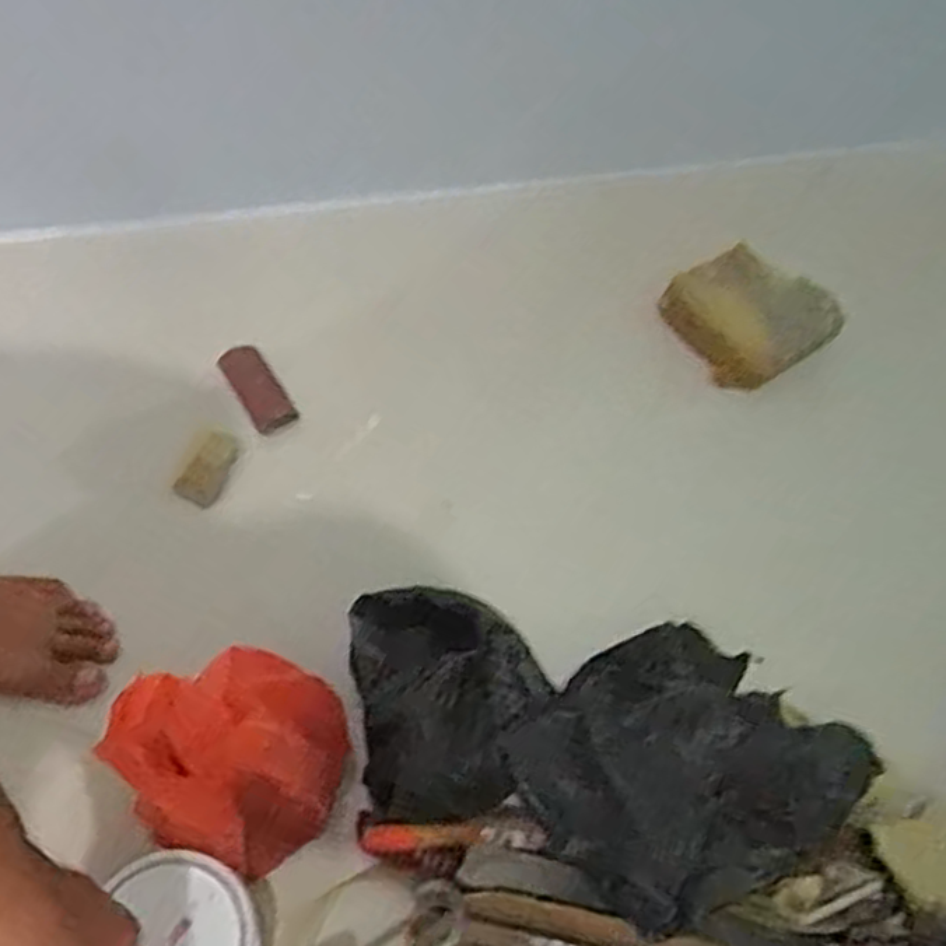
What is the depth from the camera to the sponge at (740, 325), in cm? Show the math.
Opposite edges: (706, 261), (793, 366)
Actual size parallel to the image plane ≈ 15.0 cm
Apparent size = √((793 - 706)² + (366 - 261)²) = 136 px
Focal length ≈ 950 px
Distance from the camera = focal length · actual size / apparent size = 950 · 15.0 / 136 = 104.8 cm
